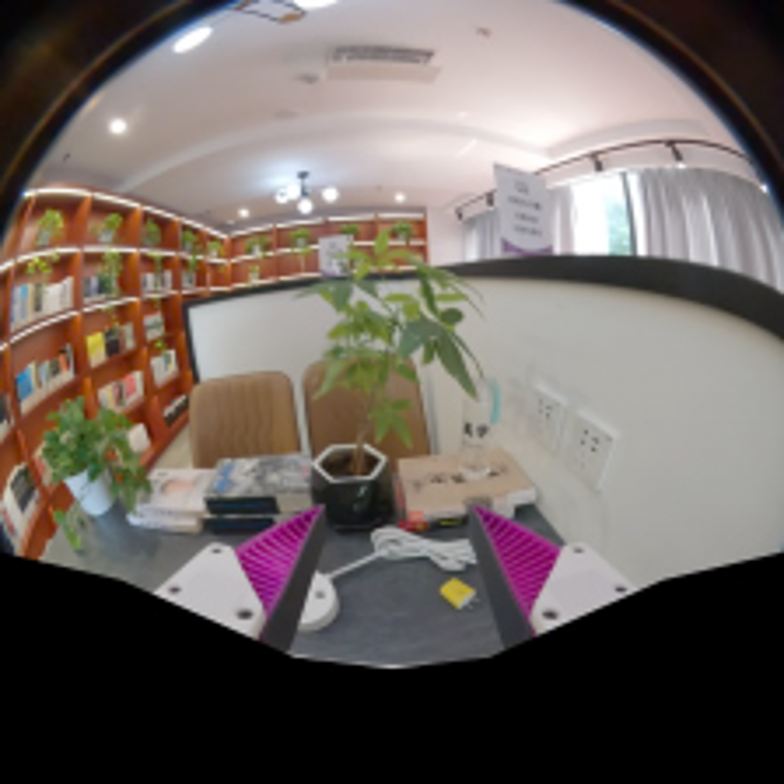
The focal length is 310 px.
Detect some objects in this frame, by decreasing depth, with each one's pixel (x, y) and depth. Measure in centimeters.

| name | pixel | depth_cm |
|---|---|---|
| green potted plant | [400, 229] | 427.5 |
| green potted plant | [257, 246] | 402.8 |
| white sign | [334, 264] | 144.0 |
| brown chair | [334, 418] | 103.6 |
| brown chair | [246, 414] | 95.1 |
| book | [435, 488] | 52.4 |
| white sign | [523, 211] | 51.7 |
| book | [173, 491] | 49.4 |
| book | [274, 484] | 48.7 |
| white wall socket | [551, 411] | 44.7 |
| white wall socket | [589, 446] | 35.7 |
| yellow object | [456, 593] | 34.2 |
| white round device | [320, 607] | 31.4 |

